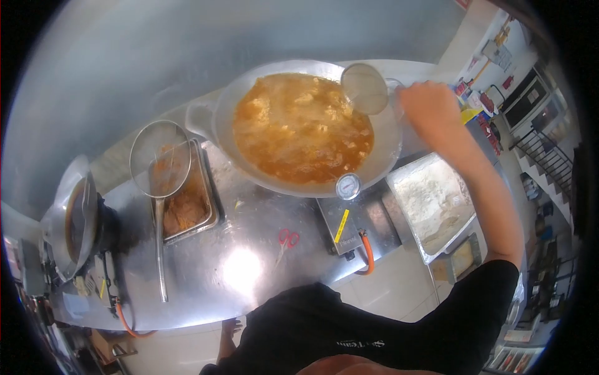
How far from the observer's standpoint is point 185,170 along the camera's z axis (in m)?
0.669

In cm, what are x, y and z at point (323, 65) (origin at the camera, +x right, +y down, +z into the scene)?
(10.3, -43.1, 55.3)

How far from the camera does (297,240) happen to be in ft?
2.073

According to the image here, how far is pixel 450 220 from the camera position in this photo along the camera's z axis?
64.5 cm

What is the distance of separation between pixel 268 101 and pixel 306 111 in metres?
0.114

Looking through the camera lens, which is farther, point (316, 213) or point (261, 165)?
point (316, 213)

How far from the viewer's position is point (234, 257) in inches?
23.69

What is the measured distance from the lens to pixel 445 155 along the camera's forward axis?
176 millimetres

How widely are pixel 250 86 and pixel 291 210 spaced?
0.441 m

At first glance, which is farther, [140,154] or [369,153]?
[140,154]

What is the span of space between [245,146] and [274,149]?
0.258ft

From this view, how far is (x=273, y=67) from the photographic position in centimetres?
56.8

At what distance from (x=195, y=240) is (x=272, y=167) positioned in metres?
0.420

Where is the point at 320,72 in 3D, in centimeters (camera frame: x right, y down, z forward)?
(9.4, -41.2, 57.2)

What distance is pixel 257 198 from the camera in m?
0.676

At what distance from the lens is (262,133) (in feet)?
1.621

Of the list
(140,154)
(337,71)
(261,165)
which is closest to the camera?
(261,165)

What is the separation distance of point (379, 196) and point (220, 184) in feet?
2.098

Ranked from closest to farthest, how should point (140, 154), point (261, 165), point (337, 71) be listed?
point (261, 165)
point (337, 71)
point (140, 154)

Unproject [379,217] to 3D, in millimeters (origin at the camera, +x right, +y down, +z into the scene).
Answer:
(341, 103, 701)

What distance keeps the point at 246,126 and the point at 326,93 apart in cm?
27.4

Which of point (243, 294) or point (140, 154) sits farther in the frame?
point (140, 154)

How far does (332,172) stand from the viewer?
18.81 inches
